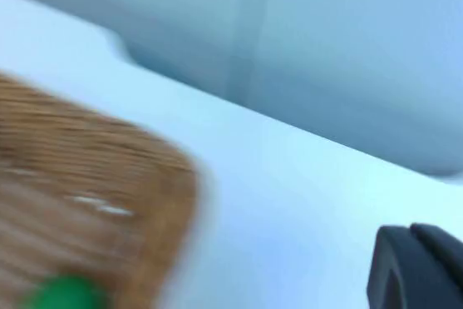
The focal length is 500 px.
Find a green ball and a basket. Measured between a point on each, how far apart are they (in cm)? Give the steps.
Green ball: pixel (66, 291), depth ≈ 37.7 cm
Basket: pixel (62, 188), depth ≈ 42.3 cm
Difference in the image plane ≈ 7.2 cm
Depth difference = 42.3 - 37.7 = 4.6 cm
Total distance = √(difference in the image plane² + depth difference²) = √(7.2² + 4.6²) = 8.5 cm
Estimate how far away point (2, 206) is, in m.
0.417
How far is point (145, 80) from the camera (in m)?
0.532
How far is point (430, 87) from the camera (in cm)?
47.7
